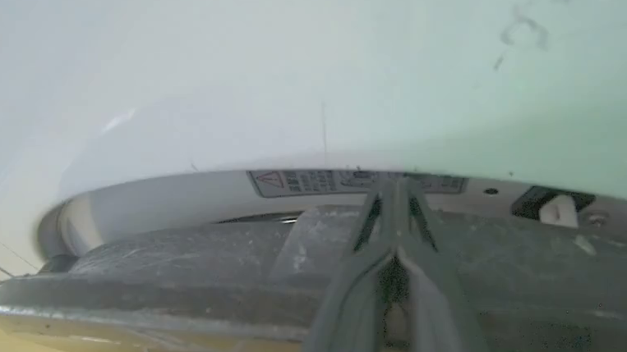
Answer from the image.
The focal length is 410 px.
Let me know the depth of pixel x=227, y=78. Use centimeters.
9.1
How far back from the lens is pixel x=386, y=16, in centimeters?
7.1
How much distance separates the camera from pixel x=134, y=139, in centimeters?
11.8
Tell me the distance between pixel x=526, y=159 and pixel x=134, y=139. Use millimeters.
103
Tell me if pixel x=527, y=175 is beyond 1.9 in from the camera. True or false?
True
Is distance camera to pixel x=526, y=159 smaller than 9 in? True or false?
True
